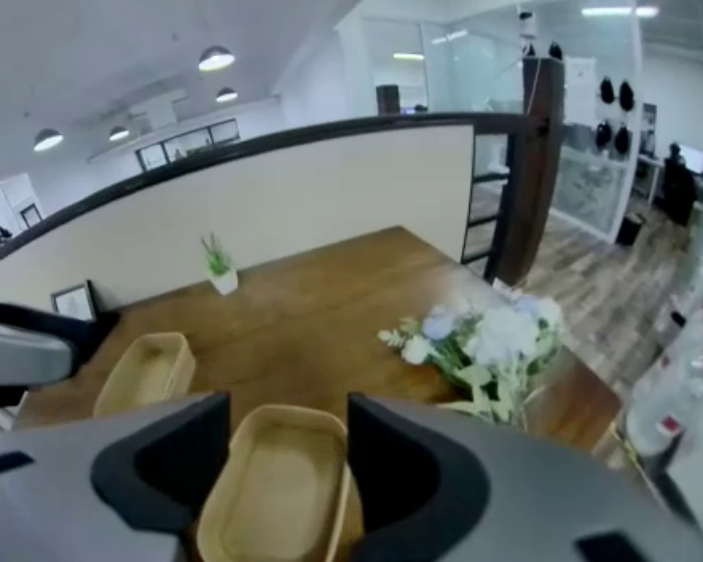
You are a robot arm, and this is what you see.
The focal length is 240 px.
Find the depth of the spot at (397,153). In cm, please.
55.0
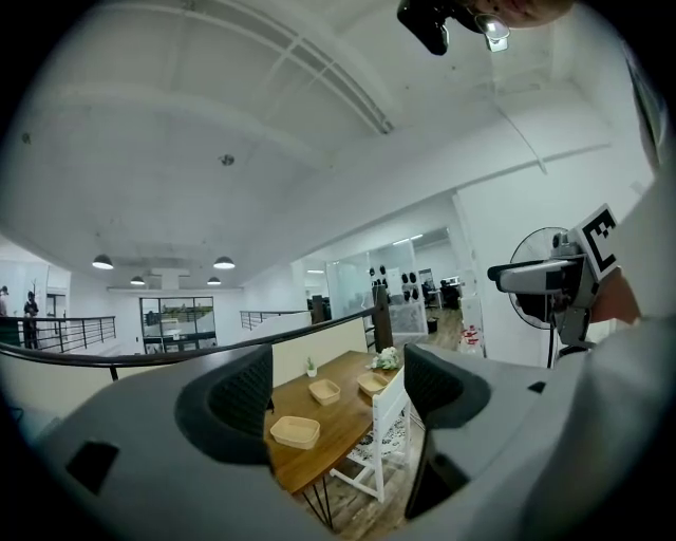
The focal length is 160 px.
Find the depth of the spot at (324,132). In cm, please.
200.7
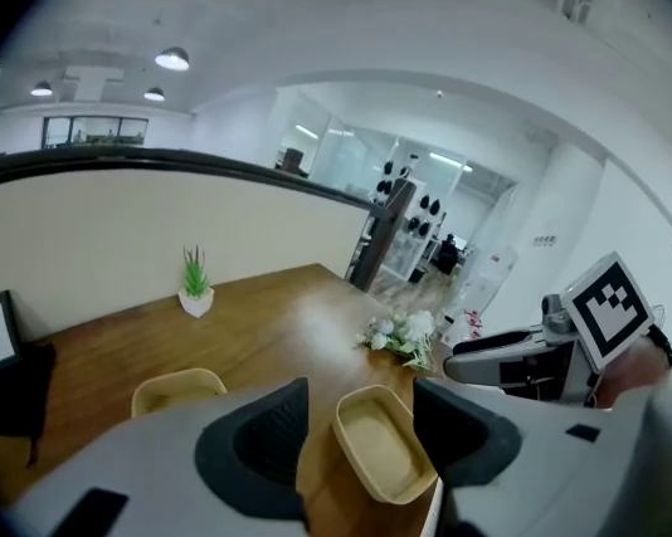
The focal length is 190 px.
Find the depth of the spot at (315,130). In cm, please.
325.2
